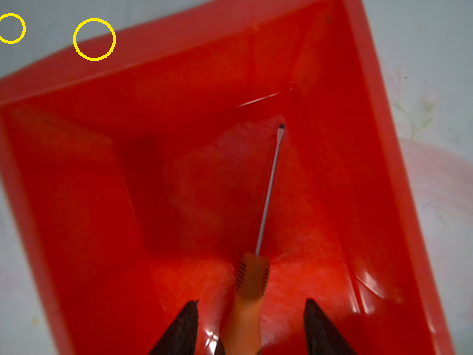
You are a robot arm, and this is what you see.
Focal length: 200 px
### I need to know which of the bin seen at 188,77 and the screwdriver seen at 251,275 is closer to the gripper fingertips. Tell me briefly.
The screwdriver sits closer.

